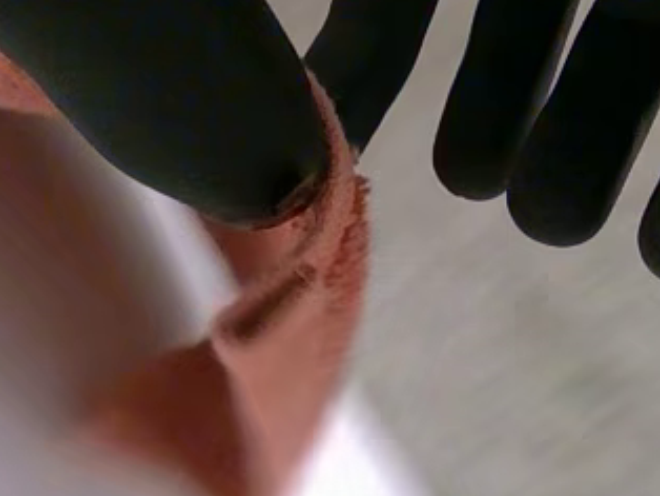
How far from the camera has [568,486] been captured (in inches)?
22.27

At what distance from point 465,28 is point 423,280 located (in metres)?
0.187

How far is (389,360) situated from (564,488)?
0.516ft

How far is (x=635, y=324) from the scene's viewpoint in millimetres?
548

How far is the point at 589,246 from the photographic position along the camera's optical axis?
561mm

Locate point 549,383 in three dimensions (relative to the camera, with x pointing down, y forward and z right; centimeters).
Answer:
(9.6, 57.2, 15.6)

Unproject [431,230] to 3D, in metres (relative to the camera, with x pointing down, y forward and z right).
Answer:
(-0.013, 0.610, 0.076)

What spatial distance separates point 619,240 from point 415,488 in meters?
0.235

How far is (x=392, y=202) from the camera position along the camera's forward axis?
2.045 ft

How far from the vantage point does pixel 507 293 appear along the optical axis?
586 mm

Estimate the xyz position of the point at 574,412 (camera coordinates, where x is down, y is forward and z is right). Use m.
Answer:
(0.116, 0.565, 0.172)

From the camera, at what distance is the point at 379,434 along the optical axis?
621 mm

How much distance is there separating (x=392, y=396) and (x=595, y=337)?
15.9 cm

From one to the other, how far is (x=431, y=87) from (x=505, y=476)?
0.950 feet

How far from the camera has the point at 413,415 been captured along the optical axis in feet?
2.018

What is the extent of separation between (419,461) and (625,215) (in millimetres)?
235

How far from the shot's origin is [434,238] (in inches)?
23.99

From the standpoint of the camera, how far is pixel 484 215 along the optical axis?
59.4 cm
